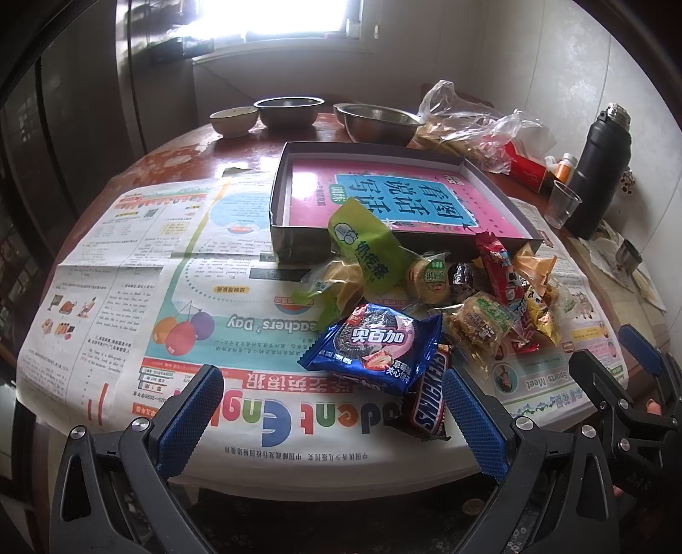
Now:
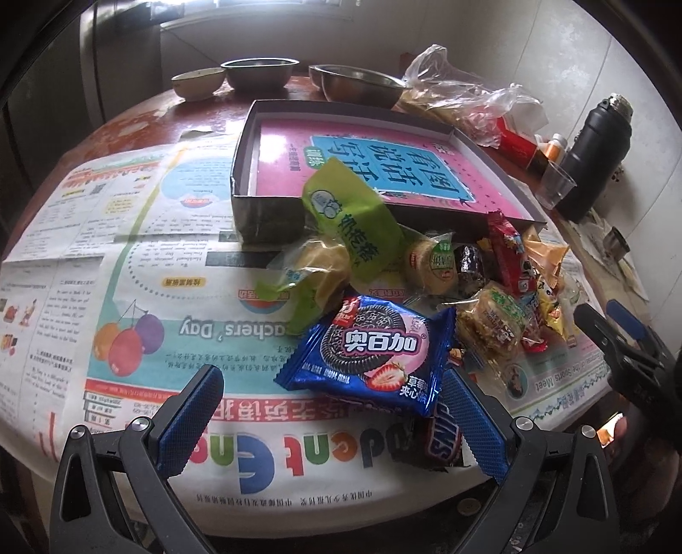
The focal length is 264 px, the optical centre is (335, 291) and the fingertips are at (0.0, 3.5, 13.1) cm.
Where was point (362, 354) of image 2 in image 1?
[363, 344]
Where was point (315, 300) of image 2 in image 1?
[337, 305]
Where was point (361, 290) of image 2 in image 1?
[370, 300]
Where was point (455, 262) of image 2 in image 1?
[448, 277]
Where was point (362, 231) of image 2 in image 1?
[375, 255]
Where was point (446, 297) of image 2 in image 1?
[440, 306]
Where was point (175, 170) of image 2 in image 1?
[221, 202]
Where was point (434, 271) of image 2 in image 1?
[427, 284]
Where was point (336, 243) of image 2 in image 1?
[353, 262]
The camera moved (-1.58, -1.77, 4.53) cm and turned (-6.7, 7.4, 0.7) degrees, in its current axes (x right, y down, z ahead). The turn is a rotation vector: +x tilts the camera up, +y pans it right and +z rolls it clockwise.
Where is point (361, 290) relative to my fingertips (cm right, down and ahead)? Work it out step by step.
Match in image 1: (370, 300)
Lens distortion: small
Corrected for the turn = (370, 300) rotated by (6.7, -7.4, -0.7) degrees = (336, 269)
Parallax in x = 336 − 361 = -25 px
Pixels from centre = 336 − 335 = 1 px
Depth = (focal length × move right − pixels from centre × move ahead) / parallax = (264 × (-1.58) − 1 × 4.53) / (-25) = (-417.12 − 4.53) / (-25) = -421.65 / (-25) = 16.9 cm
Right of the camera = (x − centre x) × depth / focal length = (361 − 335) × 16.9 / 264 = 1.7 cm
Down from the camera = (y − centre y) × depth / focal length = (290 − 291) × 16.9 / 264 = -0.1 cm
Offset = (right, down, depth) − fingertips = (1.7, -0.1, 16.9) − (0.0, 3.5, 13.1) = (1.7, -3.6, 3.8) cm
Between the fingers? no
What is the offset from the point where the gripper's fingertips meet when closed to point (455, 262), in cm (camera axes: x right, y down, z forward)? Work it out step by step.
Match in image 1: (448, 277)
Lens distortion: small
Corrected for the turn = (448, 277) rotated by (6.7, -7.4, -0.7) degrees = (410, 246)
Parallax in x = 410 − 455 = -45 px
Pixels from centre = 410 − 335 = 75 px
Depth = (focal length × move right − pixels from centre × move ahead) / parallax = (264 × (-1.58) − 75 × 4.53) / (-45) = (-417.12 − 339.75) / (-45) = -756.87 / (-45) = 16.8 cm
Right of the camera ≈ 8.3 cm
Down from the camera ≈ -2.0 cm
Offset = (right, down, depth) − fingertips = (8.3, -2.0, 16.8) − (0.0, 3.5, 13.1) = (8.3, -5.5, 3.7) cm
Between the fingers? no
